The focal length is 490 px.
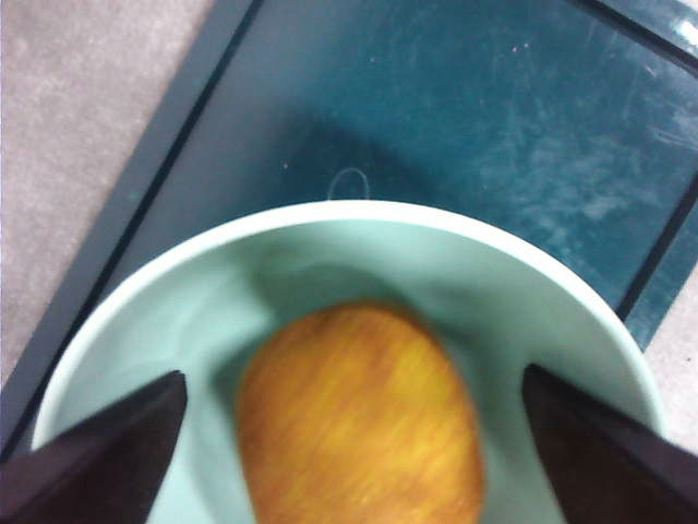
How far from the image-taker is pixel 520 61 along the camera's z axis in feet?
0.51

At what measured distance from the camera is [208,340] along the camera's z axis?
4.97 inches

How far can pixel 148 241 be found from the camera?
0.523 feet

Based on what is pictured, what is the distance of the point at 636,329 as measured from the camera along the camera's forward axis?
0.15 metres

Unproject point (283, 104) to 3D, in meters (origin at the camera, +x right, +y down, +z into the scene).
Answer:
(-0.023, -0.050, 0.157)

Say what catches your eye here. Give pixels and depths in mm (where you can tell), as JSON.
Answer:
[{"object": "yellowish fruit", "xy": [360, 419], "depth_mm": 107}, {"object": "teal-green bowl", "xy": [360, 224]}]

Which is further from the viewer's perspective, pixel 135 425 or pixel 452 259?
pixel 452 259

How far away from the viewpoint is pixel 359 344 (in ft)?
0.36

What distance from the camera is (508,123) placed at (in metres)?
0.15

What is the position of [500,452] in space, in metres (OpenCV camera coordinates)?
(0.038, 0.050, 0.131)

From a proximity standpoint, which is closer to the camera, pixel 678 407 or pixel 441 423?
pixel 441 423

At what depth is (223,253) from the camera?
0.10 meters

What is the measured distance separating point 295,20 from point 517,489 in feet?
0.49

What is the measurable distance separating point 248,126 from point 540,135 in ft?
0.30

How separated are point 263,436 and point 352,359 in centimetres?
2.7

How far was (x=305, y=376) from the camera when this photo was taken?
11.0 centimetres

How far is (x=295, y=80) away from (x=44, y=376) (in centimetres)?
12.5

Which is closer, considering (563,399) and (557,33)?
(563,399)
